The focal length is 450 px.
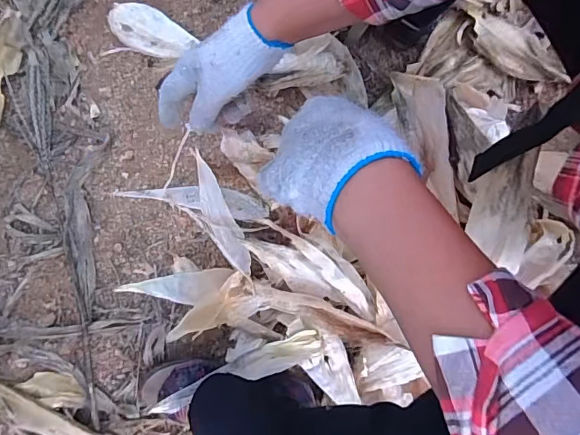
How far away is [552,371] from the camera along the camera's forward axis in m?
0.212

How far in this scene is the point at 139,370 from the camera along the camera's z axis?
63.3 centimetres

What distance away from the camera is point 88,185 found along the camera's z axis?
66.8cm

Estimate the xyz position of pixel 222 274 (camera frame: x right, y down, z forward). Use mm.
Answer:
(-97, 80, 634)

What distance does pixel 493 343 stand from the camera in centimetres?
21.9

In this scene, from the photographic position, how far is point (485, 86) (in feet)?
2.625

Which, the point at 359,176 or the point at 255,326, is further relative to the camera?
the point at 255,326

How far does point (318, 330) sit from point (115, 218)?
345 millimetres

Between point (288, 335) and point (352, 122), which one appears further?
point (288, 335)

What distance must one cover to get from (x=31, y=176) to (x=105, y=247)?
0.178 meters

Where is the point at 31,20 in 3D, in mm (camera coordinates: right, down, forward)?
(-470, -358, 754)

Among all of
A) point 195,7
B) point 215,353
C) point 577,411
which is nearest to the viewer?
point 577,411

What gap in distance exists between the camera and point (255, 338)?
0.664 meters

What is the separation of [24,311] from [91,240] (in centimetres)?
14.4

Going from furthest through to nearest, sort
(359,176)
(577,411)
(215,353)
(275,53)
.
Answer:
(215,353) → (275,53) → (359,176) → (577,411)

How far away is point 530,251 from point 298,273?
300mm

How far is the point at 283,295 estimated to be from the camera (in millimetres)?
659

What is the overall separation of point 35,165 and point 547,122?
0.689 metres

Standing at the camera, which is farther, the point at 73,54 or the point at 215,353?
the point at 73,54

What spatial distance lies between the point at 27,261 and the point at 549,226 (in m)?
0.743

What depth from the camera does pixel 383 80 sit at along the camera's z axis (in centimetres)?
75.9

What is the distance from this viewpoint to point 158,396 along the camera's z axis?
59.3 cm

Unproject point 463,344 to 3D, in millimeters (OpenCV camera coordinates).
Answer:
(78, 58, 224)
